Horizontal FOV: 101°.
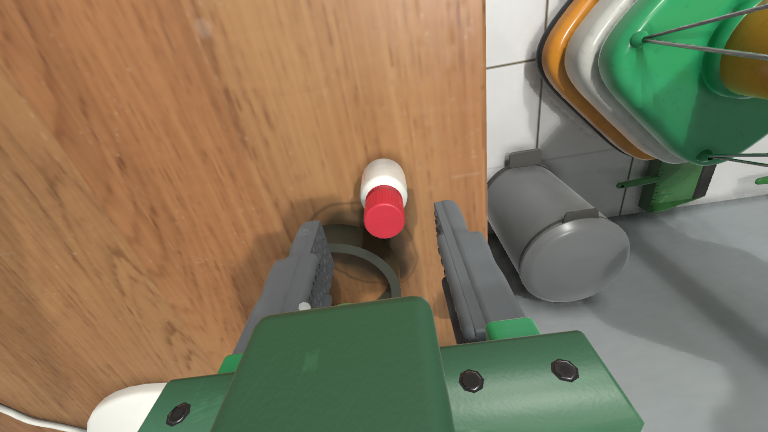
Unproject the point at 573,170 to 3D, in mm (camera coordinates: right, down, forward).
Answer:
(607, -146, 1024)

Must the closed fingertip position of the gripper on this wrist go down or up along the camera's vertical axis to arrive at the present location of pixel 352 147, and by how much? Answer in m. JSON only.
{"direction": "up", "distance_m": 0.052}

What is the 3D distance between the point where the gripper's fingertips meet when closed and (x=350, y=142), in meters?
0.071

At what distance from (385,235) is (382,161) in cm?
5.4

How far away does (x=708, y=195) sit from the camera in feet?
3.521

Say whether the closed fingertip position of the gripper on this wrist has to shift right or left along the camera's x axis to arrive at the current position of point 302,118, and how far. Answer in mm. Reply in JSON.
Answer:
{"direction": "left", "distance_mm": 47}

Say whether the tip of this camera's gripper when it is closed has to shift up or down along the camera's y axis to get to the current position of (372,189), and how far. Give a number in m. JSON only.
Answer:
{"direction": "up", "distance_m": 0.024}

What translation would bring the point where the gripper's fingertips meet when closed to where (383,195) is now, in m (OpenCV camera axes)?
(0.001, -0.020, 0.004)

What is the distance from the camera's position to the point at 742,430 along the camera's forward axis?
1.784 ft

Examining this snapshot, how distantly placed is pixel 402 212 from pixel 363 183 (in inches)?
1.41

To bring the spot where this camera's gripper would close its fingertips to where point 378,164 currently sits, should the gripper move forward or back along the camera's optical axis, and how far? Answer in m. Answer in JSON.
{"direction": "forward", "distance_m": 0.035}

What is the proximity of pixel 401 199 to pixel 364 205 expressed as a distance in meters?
0.023

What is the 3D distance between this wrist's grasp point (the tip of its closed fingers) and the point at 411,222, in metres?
0.073

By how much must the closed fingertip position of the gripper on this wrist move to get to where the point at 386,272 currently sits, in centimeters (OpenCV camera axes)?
(0.3, 2.9, 6.1)

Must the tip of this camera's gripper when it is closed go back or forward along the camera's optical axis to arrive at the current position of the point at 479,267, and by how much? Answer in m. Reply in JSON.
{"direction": "back", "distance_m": 0.054}

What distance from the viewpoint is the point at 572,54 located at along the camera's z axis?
0.688m

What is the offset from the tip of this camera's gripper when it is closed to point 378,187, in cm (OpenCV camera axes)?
(-0.2, -2.5, 1.5)

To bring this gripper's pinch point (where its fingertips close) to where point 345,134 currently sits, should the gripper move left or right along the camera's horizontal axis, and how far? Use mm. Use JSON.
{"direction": "left", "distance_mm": 22}

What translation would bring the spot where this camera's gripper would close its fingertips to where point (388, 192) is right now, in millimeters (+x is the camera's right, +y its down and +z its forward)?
(4, -22, 8)

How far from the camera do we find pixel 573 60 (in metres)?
0.688
